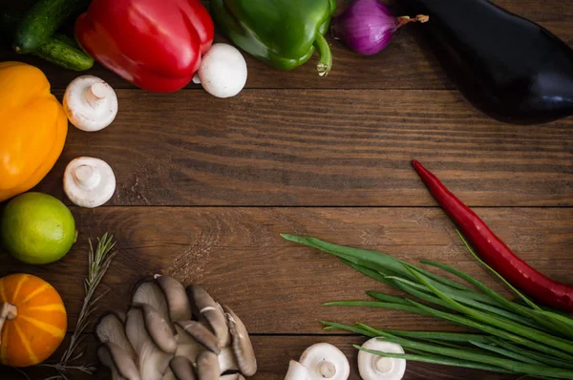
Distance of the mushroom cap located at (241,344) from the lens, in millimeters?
~691 millimeters
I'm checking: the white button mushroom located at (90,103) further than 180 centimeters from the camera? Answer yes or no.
No
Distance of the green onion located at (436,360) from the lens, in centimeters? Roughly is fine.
~70 centimeters
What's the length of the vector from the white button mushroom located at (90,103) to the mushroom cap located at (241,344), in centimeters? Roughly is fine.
~21 centimeters
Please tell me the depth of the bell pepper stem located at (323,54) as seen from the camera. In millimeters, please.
~716 millimeters
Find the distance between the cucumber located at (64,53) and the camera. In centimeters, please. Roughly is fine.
~72 centimeters
